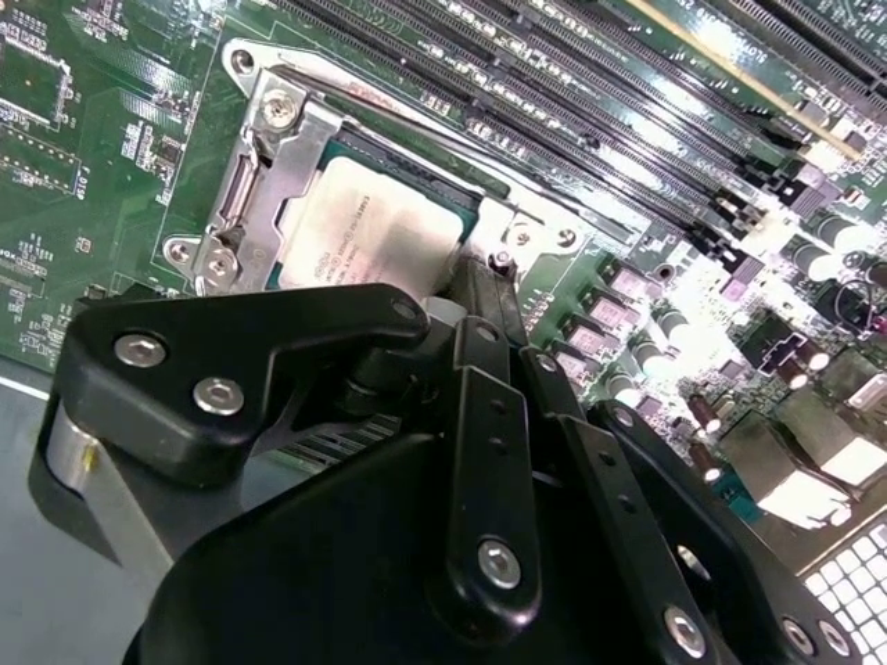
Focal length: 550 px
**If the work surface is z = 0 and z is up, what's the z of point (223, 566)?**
0.102 m

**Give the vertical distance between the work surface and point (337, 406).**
0.051 m

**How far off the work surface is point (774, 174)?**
0.000 m

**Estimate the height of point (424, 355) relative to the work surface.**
0.042 m

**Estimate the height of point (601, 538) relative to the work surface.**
0.084 m

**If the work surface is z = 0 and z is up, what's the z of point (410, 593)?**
0.098 m

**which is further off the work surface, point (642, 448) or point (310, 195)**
point (642, 448)

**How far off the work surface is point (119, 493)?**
0.091 m

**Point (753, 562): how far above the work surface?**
0.076 m

